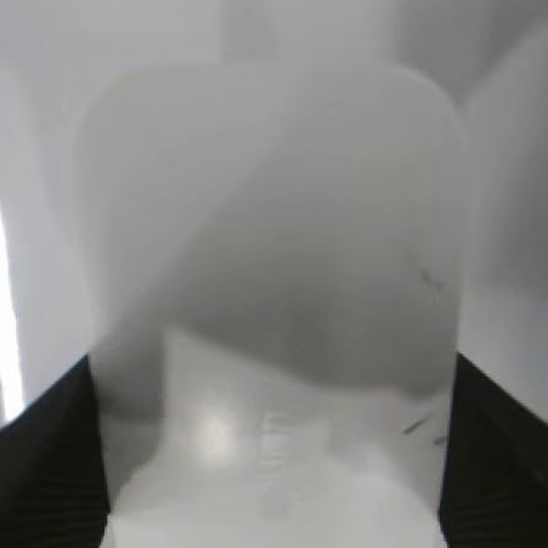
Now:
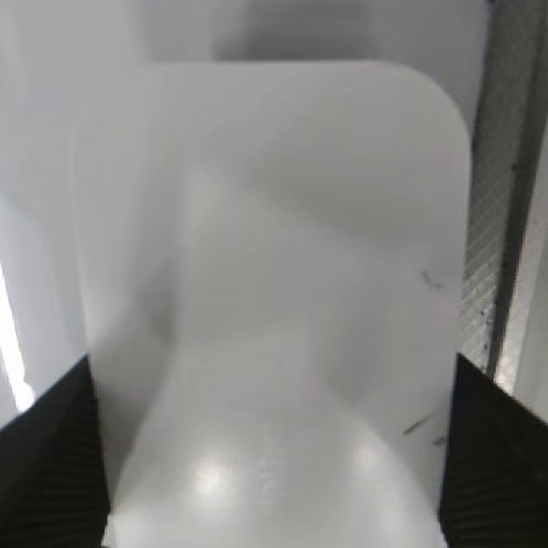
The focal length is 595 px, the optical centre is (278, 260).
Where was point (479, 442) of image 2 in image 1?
on the gripper
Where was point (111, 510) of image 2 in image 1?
on the gripper
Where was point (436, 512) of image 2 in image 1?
moved
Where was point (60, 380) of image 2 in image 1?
on the gripper
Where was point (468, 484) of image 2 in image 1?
on the gripper
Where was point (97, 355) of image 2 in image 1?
moved
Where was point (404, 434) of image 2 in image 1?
moved
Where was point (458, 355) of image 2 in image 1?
on the gripper
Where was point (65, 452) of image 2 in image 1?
on the gripper
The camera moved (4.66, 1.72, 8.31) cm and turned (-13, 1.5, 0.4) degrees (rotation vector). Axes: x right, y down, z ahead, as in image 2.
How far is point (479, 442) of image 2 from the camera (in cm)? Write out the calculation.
In image 1: it moves with the camera, so can't triangulate
Depth by eye ≈ 9.2 cm
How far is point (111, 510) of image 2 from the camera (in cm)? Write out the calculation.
In image 1: it moves with the camera, so can't triangulate
Depth by eye ≈ 10.7 cm
